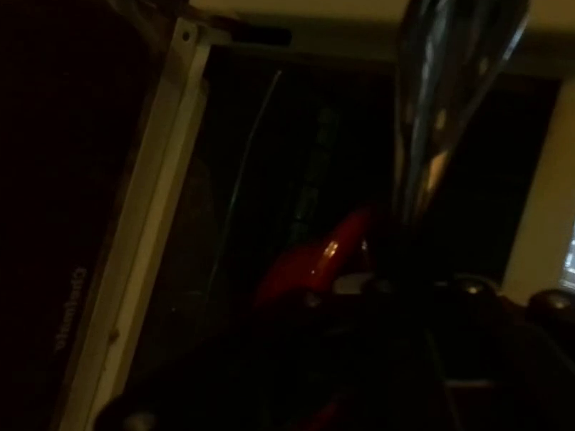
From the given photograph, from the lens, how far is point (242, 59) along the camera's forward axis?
0.801 feet

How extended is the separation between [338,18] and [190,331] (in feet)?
0.613

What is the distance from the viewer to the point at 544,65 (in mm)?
161

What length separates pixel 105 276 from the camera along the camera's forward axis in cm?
23.7

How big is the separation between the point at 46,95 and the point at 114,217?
0.192ft

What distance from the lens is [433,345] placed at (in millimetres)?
98

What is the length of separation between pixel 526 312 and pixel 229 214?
0.193 m

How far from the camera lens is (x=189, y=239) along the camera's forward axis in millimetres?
276

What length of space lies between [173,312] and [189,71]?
0.126 meters

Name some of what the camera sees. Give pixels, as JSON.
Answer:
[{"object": "shiny metal spoon", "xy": [461, 41]}]

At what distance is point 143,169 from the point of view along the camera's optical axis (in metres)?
0.236

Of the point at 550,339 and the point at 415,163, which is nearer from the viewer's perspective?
the point at 550,339

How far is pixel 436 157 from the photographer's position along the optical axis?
141 millimetres

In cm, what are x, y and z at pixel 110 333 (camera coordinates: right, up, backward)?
(-8.3, -5.5, -24.8)

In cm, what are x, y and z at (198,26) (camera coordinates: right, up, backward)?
(-4.0, 8.5, -23.3)

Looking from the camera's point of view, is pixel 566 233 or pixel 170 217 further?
pixel 170 217

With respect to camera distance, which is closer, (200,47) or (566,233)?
(566,233)

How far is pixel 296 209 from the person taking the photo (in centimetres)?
32.1
